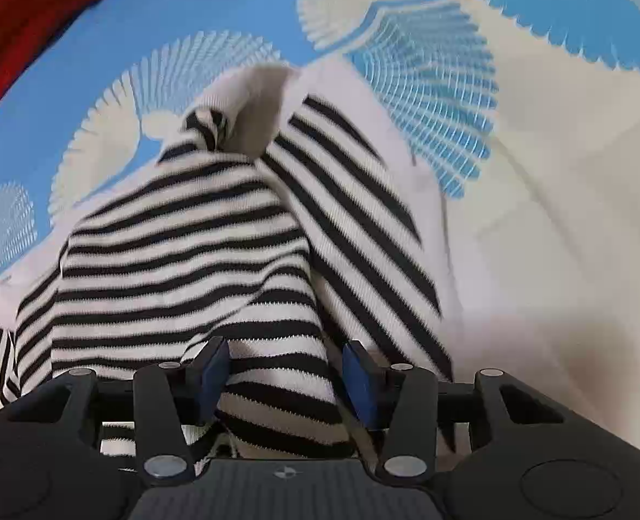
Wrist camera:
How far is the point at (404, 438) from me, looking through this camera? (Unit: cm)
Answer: around 6.8 centimeters
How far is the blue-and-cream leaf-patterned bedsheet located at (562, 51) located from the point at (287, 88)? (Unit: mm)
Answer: around 196 millimeters
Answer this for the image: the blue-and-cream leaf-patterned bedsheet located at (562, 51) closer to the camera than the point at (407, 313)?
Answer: no
